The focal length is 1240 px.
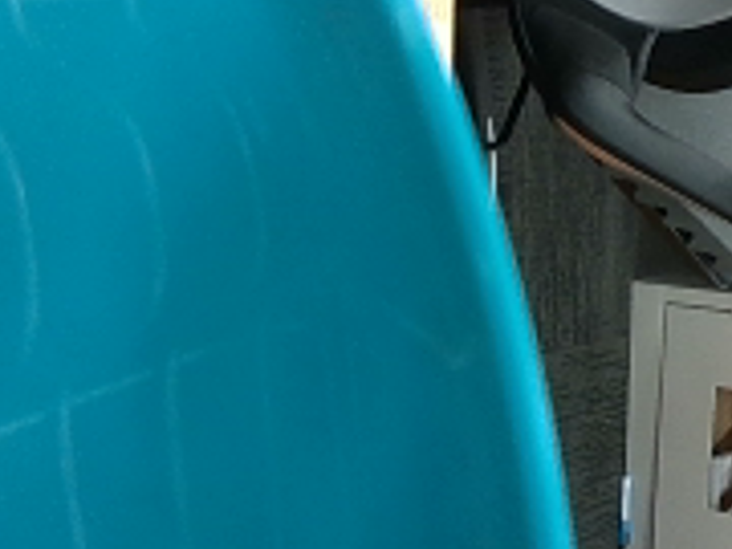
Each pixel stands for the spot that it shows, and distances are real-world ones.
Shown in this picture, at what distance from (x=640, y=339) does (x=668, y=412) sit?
0.398ft

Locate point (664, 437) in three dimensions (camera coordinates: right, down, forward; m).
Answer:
(0.464, 0.253, 1.903)

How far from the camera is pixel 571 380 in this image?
1777 millimetres

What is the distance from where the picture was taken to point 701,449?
6.125 ft

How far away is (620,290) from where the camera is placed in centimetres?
186.8

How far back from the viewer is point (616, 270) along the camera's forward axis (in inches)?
72.89

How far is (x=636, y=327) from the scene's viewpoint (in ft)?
6.30

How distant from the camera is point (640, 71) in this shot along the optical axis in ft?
2.84

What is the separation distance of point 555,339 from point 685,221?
682 millimetres

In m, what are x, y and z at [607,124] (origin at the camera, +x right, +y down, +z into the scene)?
(0.171, -0.107, 0.870)

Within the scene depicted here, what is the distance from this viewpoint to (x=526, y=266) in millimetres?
1663

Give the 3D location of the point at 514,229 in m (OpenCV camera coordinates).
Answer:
(0.196, -0.059, 1.629)

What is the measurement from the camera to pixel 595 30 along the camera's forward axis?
870 mm

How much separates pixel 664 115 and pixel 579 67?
17.4 cm

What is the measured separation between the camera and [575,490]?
1.81 meters
